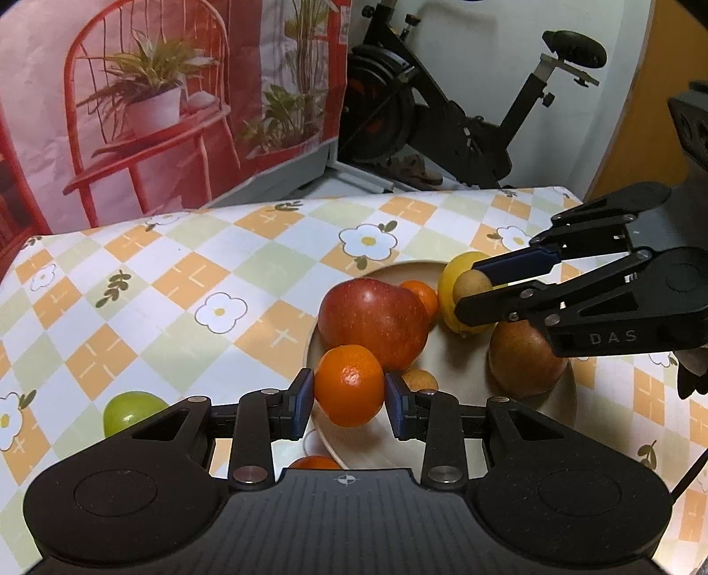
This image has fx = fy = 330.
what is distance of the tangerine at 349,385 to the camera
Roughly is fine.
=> 15 centimetres.
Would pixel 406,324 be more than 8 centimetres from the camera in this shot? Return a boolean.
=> True
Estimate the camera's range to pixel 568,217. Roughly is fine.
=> 17 centimetres.
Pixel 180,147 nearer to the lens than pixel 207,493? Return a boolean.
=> False
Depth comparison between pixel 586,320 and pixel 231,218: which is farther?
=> Pixel 231,218.
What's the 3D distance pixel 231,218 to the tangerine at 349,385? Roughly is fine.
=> 26 centimetres.
